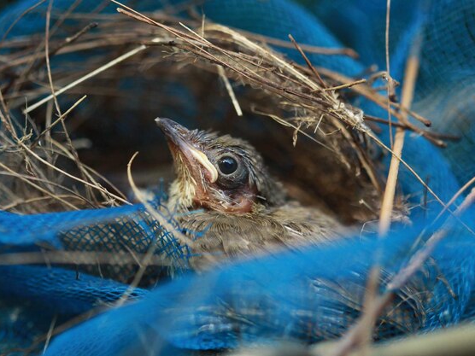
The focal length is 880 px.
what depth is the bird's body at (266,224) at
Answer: Depth: 8.6 in.
